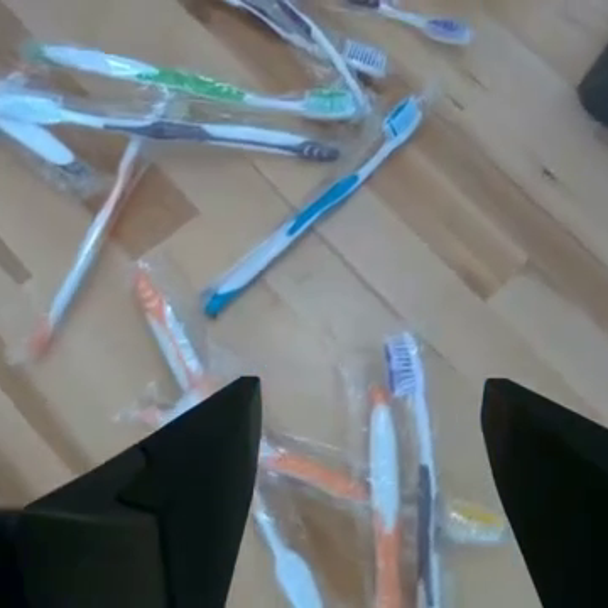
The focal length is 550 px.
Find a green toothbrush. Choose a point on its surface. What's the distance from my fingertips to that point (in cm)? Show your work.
Where the fingertips would meet: at (374, 399), depth ≈ 10.9 cm
Green toothbrush: at (326, 103), depth ≈ 32.1 cm
Forward = object depth - fingertip depth = 32.1 - 10.9 = 21.2 cm
Right of the fingertips ≈ -0.7 cm
Down from the fingertips ≈ -13.6 cm
Distance = sqrt(forward^2 + right^2 + down^2) = sqrt(21.2^2 + (-0.7)^2 + (-13.6)^2) = 25.2 cm
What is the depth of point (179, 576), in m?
0.07
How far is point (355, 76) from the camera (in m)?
0.34
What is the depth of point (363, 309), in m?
0.30
